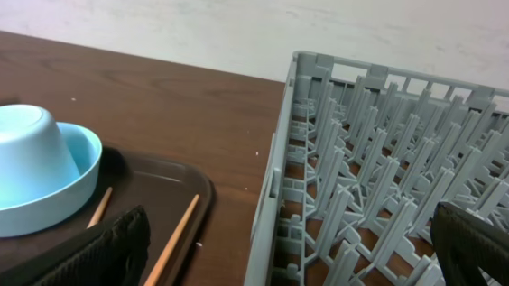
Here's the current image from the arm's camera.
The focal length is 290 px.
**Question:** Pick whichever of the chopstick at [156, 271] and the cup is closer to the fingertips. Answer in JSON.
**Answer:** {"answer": "chopstick"}

